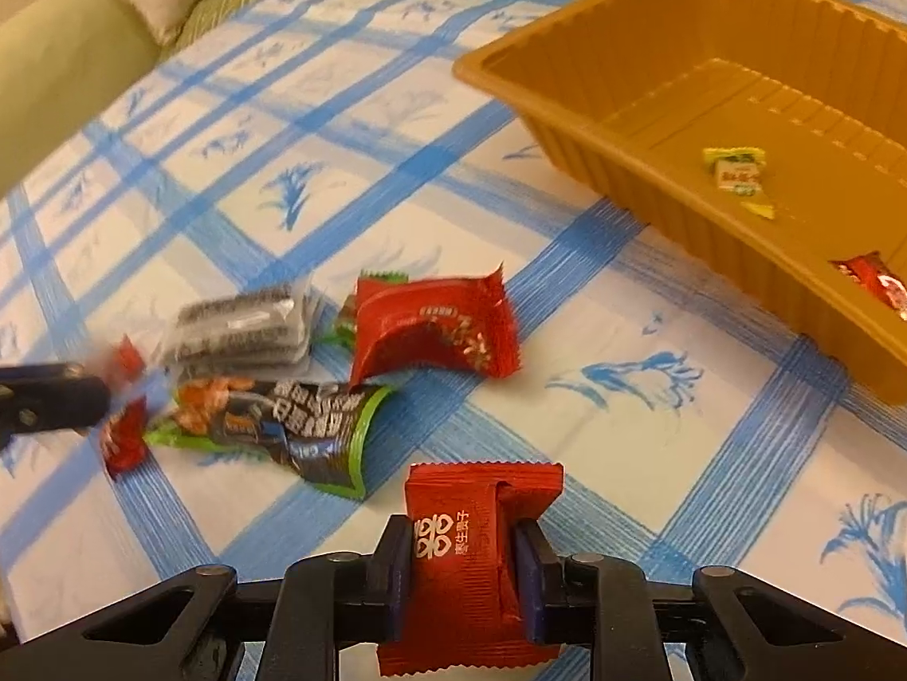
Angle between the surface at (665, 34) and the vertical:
17°
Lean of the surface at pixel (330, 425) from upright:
71°
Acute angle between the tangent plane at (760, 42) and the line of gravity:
11°
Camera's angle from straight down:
39°
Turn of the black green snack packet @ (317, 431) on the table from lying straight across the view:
16°
